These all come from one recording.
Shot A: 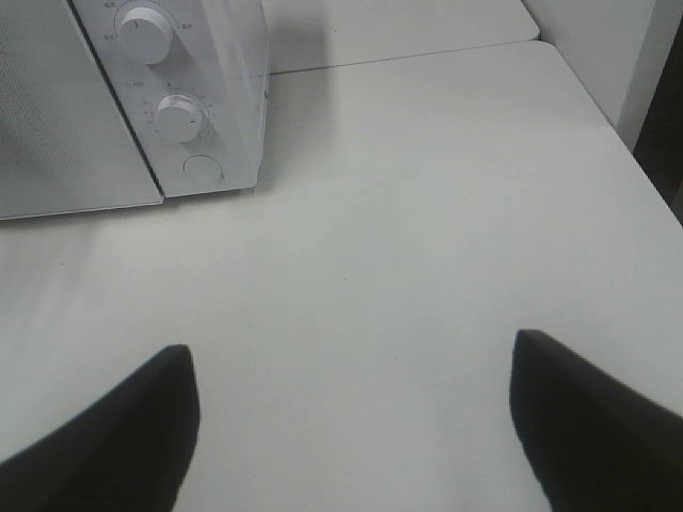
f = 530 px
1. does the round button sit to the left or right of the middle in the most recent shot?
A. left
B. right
A
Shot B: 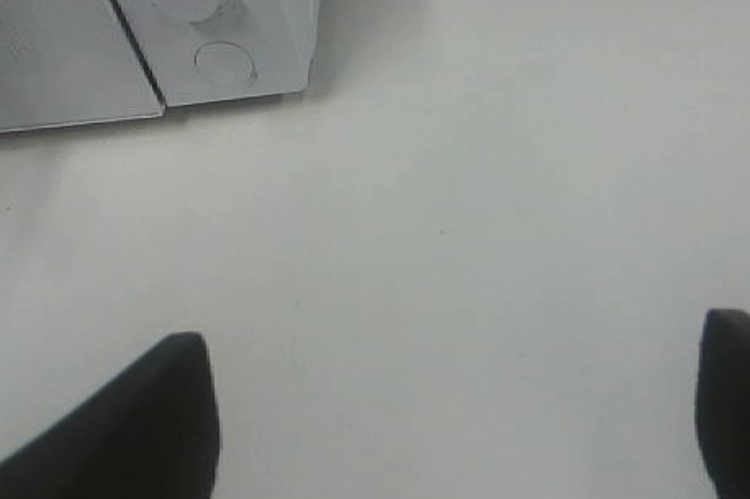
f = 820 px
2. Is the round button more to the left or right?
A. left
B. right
A
